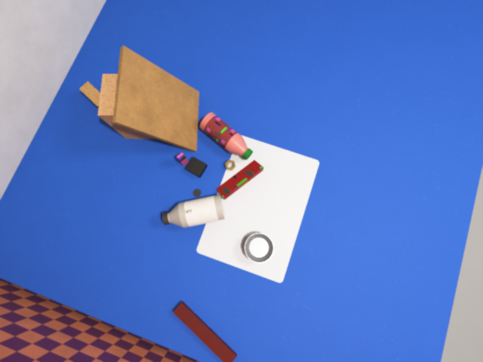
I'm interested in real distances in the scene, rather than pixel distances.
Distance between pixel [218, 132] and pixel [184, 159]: 11.1 cm
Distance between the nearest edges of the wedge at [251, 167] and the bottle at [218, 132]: 1.6 cm
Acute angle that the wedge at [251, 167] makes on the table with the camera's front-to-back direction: 57°
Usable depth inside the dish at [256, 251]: 2.9 cm
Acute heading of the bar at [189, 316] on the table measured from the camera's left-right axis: 41°
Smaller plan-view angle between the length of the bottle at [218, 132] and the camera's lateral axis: 41°
